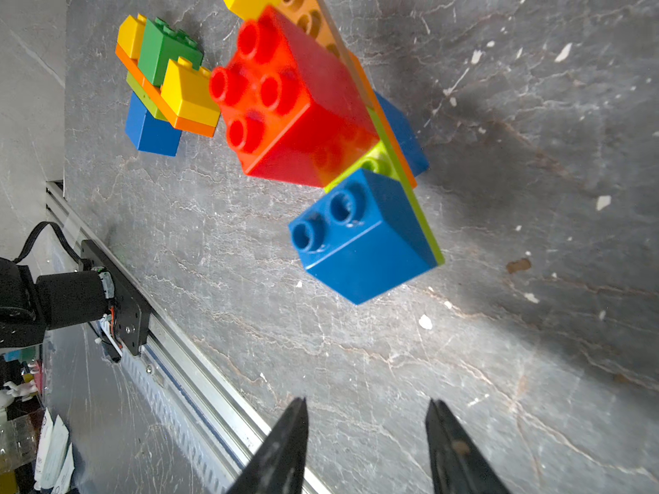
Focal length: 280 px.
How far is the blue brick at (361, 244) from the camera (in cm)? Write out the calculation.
Physical size: about 3.6 cm
Edge pixels: (333, 188), (385, 291)
Size in the image = sqrt((385 - 333)^2 + (291 - 188)^2) = 115 px
Depth = focal length * physical size / size in the image = 280 * 3.6 / 115 = 8.8 cm
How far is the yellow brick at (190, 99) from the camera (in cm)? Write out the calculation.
Physical size: about 4.4 cm
Edge pixels: (185, 118), (200, 67)
Size in the image = sqrt((200 - 185)^2 + (118 - 67)^2) = 53 px
Depth = focal length * physical size / size in the image = 280 * 4.4 / 53 = 23.2 cm
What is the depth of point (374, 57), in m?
0.17
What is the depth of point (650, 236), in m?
0.11
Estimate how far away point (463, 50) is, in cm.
14.2
